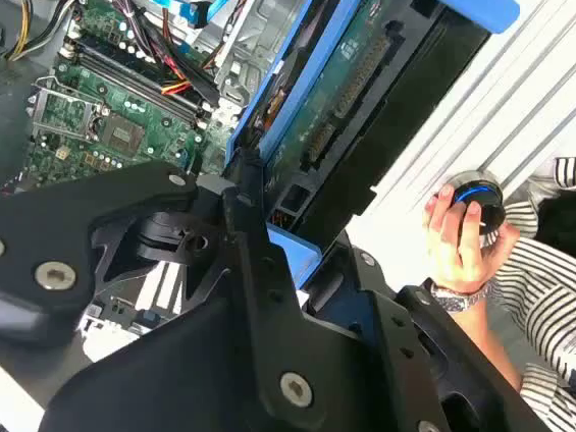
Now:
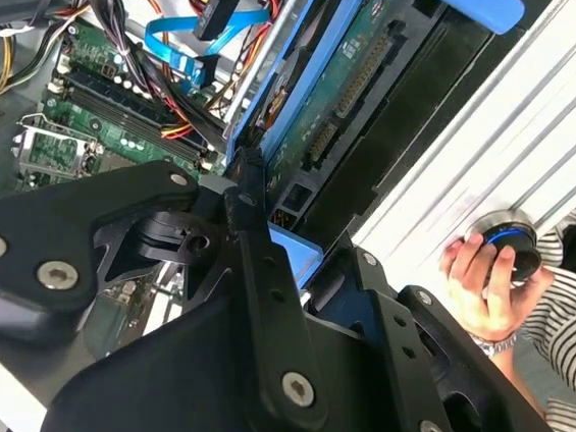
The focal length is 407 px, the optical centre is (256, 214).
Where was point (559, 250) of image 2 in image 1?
[534, 221]
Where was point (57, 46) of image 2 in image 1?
[69, 15]
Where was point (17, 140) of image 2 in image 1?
[32, 100]
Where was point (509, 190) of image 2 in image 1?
[477, 151]
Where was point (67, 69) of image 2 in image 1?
[78, 35]
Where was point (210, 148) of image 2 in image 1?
[205, 107]
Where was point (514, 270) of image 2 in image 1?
[482, 225]
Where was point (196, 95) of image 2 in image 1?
[193, 56]
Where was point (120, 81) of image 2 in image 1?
[125, 46]
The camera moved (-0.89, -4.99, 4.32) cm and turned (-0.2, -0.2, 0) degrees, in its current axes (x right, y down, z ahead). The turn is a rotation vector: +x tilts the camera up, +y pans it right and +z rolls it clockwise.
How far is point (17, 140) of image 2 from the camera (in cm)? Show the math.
Match in image 1: (32, 100)
Lens distortion: small
Corrected for the turn = (32, 100) rotated by (0.2, 0.2, 0) degrees = (34, 99)
Shift in y = 99 - 140 = -41 px
Pixels from centre = 99 - 214 = -115 px
Depth = (focal length * move down - pixels from centre * move ahead) / shift = (407 * (-4.99) - (-115) * 4.32) / (-41) = (-2030.93 - (-496.8)) / (-41) = -1534.13 / (-41) = 37.4 cm
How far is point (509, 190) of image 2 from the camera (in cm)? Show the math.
Match in image 1: (477, 151)
Lens distortion: small
Corrected for the turn = (477, 151) rotated by (0.2, 0.2, 0) degrees = (479, 149)
Shift in y = 149 - 190 = -41 px
Pixels from centre = 149 - 214 = -65 px
Depth = (focal length * move down - pixels from centre * move ahead) / shift = (407 * (-4.99) - (-65) * 4.32) / (-41) = (-2030.93 - (-280.8)) / (-41) = -1750.13 / (-41) = 42.7 cm
